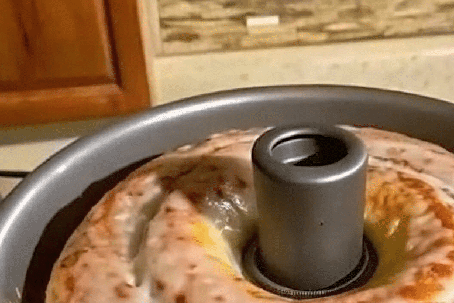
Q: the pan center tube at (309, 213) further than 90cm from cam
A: No
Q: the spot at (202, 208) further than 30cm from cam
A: Yes
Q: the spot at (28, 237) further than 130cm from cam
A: No
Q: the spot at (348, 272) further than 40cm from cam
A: Yes
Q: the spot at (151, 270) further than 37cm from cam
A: Yes
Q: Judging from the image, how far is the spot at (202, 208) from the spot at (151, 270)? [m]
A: Around 0.047m
